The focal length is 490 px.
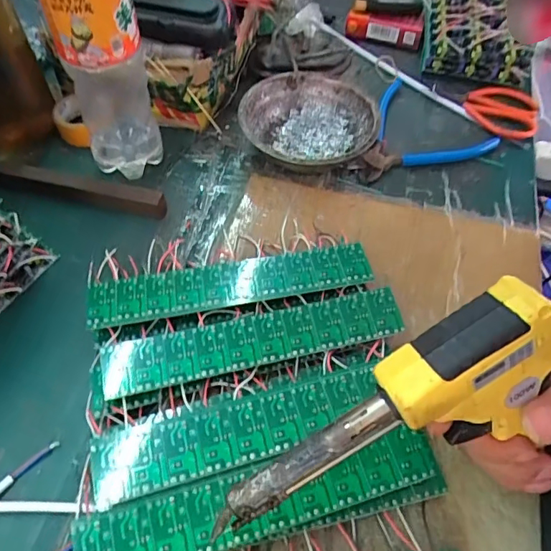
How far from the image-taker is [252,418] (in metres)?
0.299

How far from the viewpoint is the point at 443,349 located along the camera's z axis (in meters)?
0.215

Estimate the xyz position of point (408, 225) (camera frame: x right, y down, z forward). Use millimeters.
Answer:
(118, -44, 436)

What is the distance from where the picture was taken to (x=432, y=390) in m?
0.209

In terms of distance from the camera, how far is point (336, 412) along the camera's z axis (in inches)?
11.96

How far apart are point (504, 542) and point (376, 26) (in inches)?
21.41

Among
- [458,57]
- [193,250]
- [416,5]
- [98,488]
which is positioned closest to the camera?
[98,488]

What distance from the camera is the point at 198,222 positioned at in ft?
1.424

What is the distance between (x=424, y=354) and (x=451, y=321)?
0.068 ft

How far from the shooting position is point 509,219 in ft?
1.453

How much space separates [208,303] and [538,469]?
22.3 cm

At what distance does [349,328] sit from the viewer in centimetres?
34.2

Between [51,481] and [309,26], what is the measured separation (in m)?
0.537

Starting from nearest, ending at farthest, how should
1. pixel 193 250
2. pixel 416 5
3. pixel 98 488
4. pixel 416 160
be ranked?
1. pixel 98 488
2. pixel 193 250
3. pixel 416 160
4. pixel 416 5

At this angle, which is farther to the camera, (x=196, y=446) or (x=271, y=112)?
(x=271, y=112)

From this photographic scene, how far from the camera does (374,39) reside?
0.594 meters

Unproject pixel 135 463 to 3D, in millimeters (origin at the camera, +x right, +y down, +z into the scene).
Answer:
(-80, 108, 282)

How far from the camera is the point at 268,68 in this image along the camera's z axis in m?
0.541

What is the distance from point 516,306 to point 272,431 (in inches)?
6.15

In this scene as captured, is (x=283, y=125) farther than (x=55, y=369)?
Yes

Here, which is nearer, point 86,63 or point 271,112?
point 86,63

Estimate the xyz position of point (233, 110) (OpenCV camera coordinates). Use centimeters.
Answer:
(-4.5, -17.6, 52.8)

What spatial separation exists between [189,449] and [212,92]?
339 millimetres
